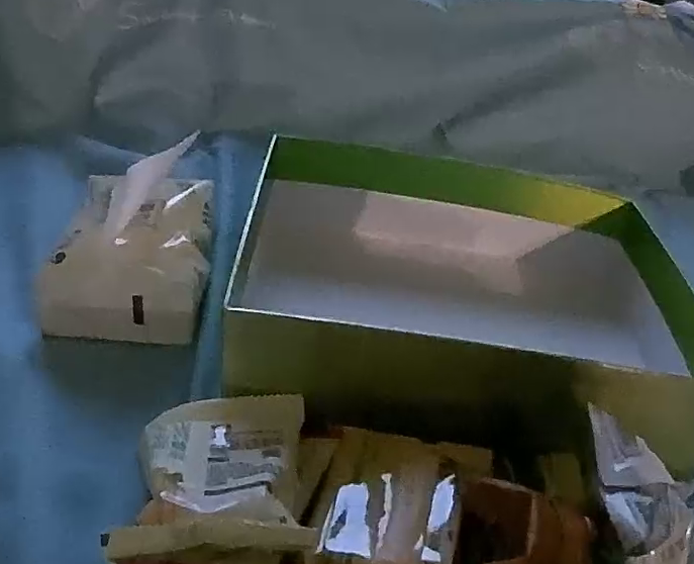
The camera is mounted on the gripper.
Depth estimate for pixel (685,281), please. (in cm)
Approx. 34.8 cm.
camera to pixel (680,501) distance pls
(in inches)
Approx. 9.1 in.
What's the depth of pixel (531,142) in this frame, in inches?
Approx. 25.0 in.
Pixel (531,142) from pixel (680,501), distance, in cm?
Approx. 47.2 cm.
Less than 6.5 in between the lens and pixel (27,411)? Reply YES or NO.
NO.
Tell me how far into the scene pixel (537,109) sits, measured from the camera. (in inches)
Approx. 25.2 in.
